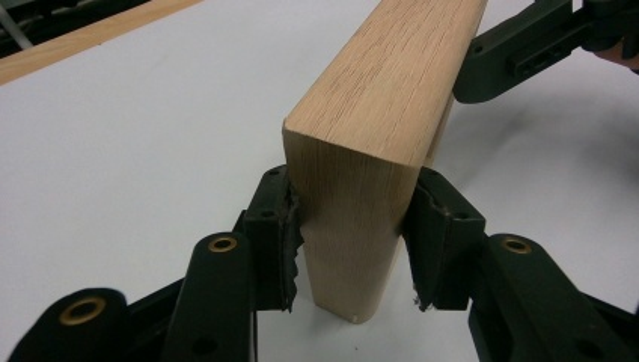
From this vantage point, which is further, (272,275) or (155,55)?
(155,55)

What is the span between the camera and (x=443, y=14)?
0.100 metres

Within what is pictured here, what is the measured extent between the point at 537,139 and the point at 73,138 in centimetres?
33.9

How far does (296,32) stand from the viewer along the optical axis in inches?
12.78

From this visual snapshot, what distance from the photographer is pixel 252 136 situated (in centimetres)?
23.9

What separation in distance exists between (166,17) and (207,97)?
159 mm

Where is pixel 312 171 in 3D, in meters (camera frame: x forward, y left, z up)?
(0.079, 0.002, 0.002)

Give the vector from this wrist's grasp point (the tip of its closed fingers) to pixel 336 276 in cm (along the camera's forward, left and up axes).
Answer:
(0.3, 0.3, -2.6)

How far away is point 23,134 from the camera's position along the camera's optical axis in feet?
0.811

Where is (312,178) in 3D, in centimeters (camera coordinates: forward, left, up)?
(8.1, 0.2, 0.1)

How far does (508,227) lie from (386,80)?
152 millimetres

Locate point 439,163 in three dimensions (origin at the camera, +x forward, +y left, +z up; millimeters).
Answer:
(218, -80, 12)

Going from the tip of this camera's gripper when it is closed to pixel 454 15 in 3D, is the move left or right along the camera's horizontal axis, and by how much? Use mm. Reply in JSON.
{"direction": "right", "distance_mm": 32}

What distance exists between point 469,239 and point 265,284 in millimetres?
46

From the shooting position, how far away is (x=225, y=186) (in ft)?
0.695

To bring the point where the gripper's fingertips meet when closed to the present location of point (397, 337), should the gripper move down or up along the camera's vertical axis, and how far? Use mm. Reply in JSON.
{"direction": "down", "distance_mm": 66}

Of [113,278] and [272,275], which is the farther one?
[113,278]

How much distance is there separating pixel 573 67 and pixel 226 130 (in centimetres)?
29.4

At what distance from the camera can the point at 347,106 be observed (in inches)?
2.91

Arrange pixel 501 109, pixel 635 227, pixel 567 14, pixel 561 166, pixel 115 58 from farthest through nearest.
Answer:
pixel 115 58 > pixel 501 109 > pixel 561 166 > pixel 635 227 > pixel 567 14

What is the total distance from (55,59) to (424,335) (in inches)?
17.08

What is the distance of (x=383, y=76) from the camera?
80mm

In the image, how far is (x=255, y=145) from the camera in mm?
233

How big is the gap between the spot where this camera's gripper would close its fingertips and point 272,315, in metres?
0.084

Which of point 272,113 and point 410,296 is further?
point 272,113

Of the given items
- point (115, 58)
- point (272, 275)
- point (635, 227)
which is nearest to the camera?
point (272, 275)

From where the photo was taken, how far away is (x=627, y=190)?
200mm
